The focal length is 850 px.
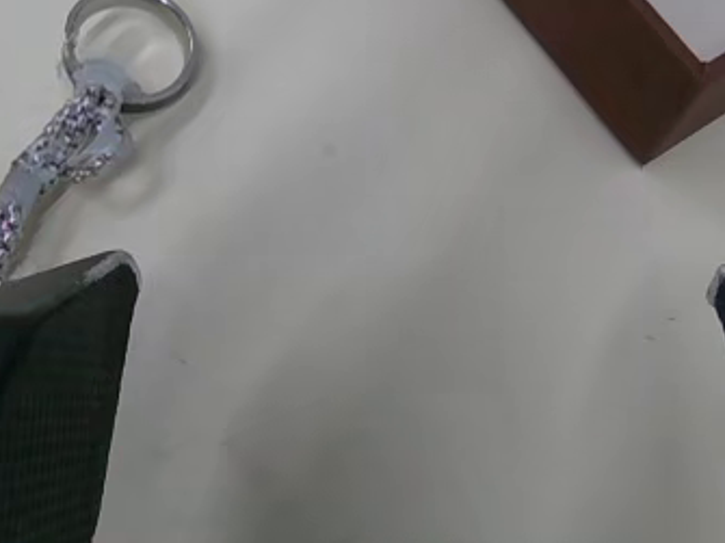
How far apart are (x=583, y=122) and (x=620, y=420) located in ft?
0.166

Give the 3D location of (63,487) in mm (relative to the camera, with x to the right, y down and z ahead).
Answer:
(-28, 20, 80)

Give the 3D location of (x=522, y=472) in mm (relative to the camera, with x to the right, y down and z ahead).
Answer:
(23, 29, 123)

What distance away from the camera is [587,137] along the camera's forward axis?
143 millimetres

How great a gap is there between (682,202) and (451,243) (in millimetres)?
40

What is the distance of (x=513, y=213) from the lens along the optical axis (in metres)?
0.139

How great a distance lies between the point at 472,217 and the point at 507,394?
0.097 ft

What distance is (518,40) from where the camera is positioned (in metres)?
0.149

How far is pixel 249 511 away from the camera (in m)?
0.124

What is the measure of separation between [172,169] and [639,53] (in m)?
0.075

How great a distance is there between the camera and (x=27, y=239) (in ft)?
0.438

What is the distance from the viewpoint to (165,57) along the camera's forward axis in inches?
5.61

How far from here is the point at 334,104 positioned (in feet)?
0.474

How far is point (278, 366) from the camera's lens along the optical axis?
0.130 m

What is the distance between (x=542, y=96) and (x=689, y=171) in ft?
0.091

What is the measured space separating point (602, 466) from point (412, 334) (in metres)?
0.033

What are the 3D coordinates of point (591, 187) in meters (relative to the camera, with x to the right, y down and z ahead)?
(0.038, -0.014, 0.141)

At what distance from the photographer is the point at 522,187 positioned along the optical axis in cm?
14.1
